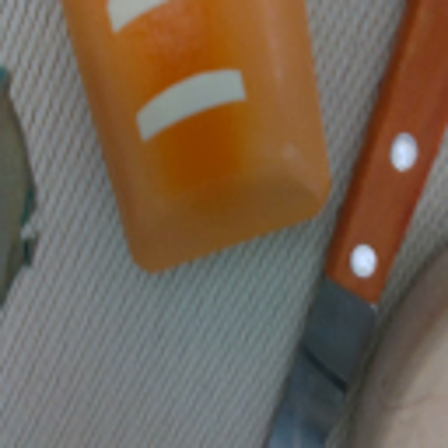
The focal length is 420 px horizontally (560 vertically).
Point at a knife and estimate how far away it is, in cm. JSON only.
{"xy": [404, 134], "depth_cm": 10.1}
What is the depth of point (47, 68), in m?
0.100
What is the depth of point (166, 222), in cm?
9.1
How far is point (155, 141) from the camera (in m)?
0.086
